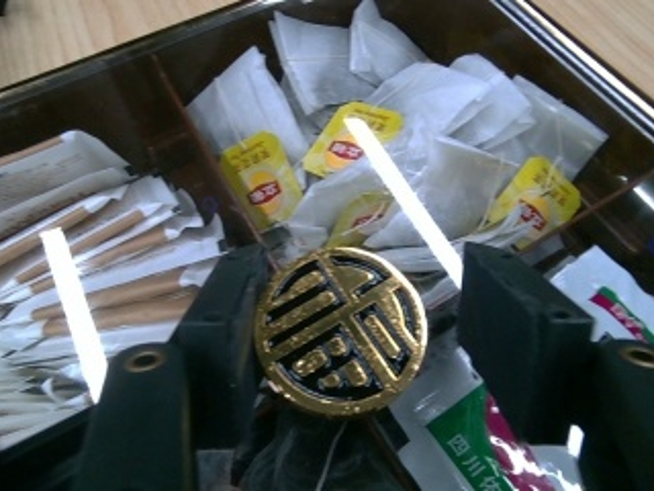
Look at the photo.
Question: Tell me whether the green-and-white sachet at (464, 438) is closer to the camera than the spot at (64, 193). True or false?
Answer: True

Question: What depth does the camera see the spot at (21, 391) at?
Answer: ~10.9 centimetres

Question: Checking: how far is the spot at (158, 273) from my camera right now?
Answer: ~13.5 centimetres

